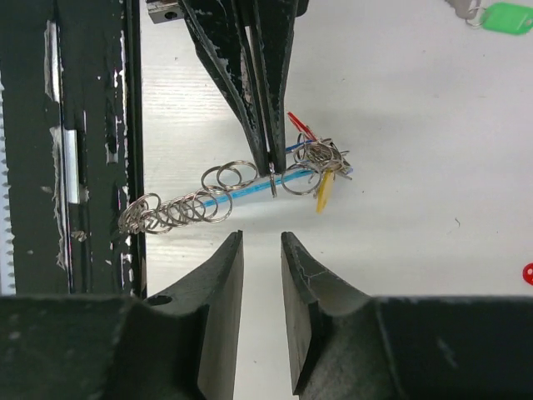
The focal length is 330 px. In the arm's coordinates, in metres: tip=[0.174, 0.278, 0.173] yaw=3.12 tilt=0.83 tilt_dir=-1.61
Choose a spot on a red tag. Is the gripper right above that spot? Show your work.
Red tag: at (528, 271)
Going straight down, the gripper lands at: (260, 208)
Error right in the picture ~ 0.265 m
Error up in the picture ~ -0.062 m
Picture right, in the arm's axes = (cos(yaw), sin(yaw)) = (cos(3.12), sin(3.12)) = (-1.000, 0.022)
Picture up, in the arm's axes = (-sin(yaw), cos(yaw)) = (-0.022, -1.000)
Move = error right * picture right + error up * picture up = 0.265 * (-1.000, 0.022) + (-0.062) * (-0.022, -1.000) = (-0.264, 0.068) m
Goal = tip + move = (0.174, 0.278) + (-0.264, 0.068) = (-0.090, 0.346) m
Distance to move = sqrt((-0.264)**2 + 0.068**2) = 0.273 m
Lined up (within 0.02 m)? 0.273 >= 0.02, so no
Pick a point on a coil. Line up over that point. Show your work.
Coil: at (152, 216)
Going straight down, the gripper lands at: (260, 208)
Error right in the picture ~ -0.103 m
Error up in the picture ~ -0.007 m
Picture right, in the arm's axes = (cos(yaw), sin(yaw)) = (cos(3.12), sin(3.12)) = (-1.000, 0.022)
Picture up, in the arm's axes = (-sin(yaw), cos(yaw)) = (-0.022, -1.000)
Move = error right * picture right + error up * picture up = -0.103 * (-1.000, 0.022) + (-0.007) * (-0.022, -1.000) = (0.103, 0.005) m
Goal = tip + move = (0.174, 0.278) + (0.103, 0.005) = (0.277, 0.283) m
Distance to move = sqrt(0.103**2 + 0.005**2) = 0.103 m
Lined up to begin with (within 0.02 m)? 0.103 >= 0.02, so no
